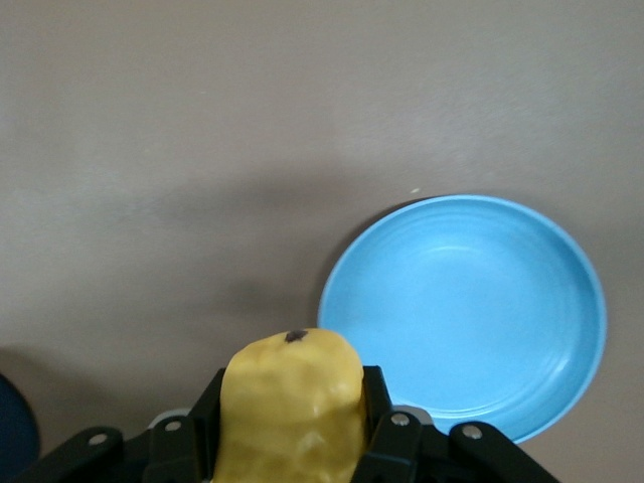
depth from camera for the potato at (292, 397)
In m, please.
0.121 m or so.
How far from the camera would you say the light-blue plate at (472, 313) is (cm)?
I'd say 29.0 cm.
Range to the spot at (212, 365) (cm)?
The camera is 33.1 cm from the spot at (212, 365).
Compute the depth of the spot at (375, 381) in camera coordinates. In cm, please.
I'd say 14.0 cm.
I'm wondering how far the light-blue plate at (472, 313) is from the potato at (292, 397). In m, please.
roughly 0.207 m
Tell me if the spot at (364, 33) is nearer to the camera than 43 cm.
yes
